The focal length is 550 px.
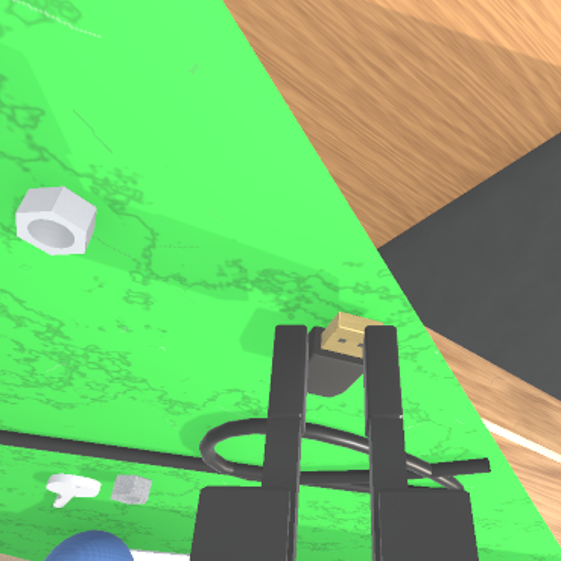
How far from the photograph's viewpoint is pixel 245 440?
0.719 ft

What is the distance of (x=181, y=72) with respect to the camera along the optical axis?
87mm

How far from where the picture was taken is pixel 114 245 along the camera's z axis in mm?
125

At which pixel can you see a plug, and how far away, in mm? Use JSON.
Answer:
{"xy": [336, 354], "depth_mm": 141}

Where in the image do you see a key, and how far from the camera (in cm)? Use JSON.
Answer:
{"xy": [72, 487], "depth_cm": 27.9}

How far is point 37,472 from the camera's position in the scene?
0.28 m

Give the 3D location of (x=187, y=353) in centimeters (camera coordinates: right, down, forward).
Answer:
(-2.6, 2.1, 16.4)

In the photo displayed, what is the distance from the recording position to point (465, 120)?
2.698ft

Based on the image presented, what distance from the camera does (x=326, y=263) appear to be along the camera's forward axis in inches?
4.84

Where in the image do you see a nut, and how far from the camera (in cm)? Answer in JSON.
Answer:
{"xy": [58, 210], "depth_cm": 10.8}

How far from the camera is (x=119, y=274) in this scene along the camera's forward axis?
13.5 centimetres

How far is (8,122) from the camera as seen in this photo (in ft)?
0.33
